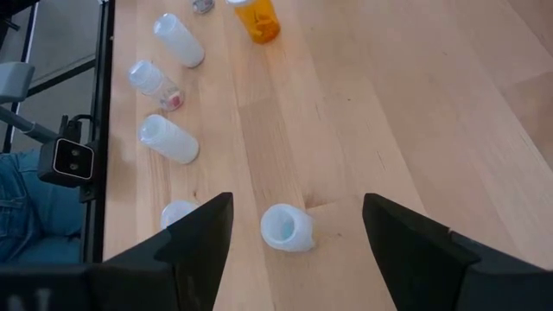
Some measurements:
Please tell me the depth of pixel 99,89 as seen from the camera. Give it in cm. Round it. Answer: Approximately 41 cm.
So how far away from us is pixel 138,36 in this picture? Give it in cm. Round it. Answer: Approximately 43 cm.
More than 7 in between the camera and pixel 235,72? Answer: Yes.
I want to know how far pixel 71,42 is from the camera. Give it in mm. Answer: Approximately 2047 mm.
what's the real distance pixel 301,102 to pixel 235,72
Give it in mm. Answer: Approximately 97 mm.
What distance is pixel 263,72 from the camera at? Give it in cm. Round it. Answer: Approximately 32 cm.
